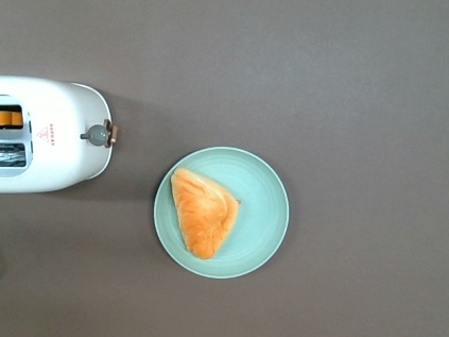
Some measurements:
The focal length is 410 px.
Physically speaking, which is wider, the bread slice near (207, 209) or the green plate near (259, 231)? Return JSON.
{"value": "green plate"}

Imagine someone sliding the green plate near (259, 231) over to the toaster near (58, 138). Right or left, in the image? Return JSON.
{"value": "left"}

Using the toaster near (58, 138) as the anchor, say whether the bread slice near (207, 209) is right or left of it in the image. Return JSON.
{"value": "right"}

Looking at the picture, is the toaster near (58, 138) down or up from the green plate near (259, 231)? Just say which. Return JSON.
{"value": "up"}

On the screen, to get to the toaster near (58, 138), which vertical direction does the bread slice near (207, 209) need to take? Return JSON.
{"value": "up"}

